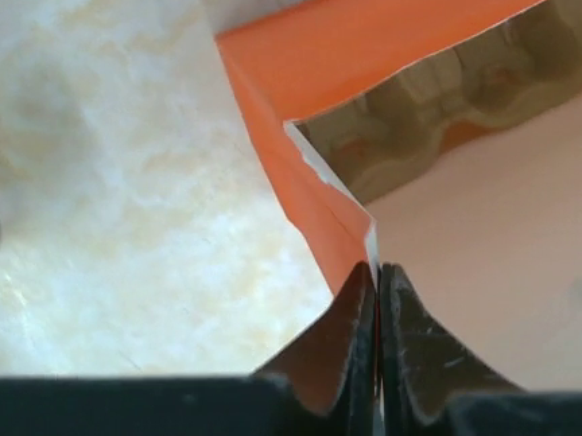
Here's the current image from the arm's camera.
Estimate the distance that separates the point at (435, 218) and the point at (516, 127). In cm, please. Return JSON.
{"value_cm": 10.1}

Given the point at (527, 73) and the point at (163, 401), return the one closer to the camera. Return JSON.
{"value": "point at (163, 401)"}

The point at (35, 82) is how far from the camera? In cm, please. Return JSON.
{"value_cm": 34.6}

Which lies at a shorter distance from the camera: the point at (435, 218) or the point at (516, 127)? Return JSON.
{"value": "point at (435, 218)"}

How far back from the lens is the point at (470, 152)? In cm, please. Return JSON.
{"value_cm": 35.6}

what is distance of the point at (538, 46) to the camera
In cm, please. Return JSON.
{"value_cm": 35.9}

